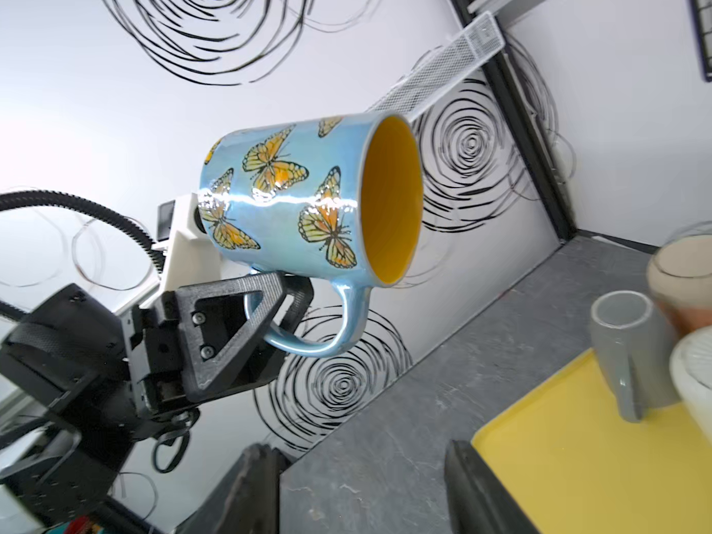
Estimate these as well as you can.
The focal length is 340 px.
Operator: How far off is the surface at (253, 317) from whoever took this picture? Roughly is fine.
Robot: roughly 8 inches
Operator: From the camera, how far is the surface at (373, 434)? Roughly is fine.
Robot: roughly 23 inches
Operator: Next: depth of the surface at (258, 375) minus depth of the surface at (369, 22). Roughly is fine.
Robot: roughly -12 inches
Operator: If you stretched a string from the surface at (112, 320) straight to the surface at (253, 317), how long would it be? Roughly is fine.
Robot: roughly 5 inches
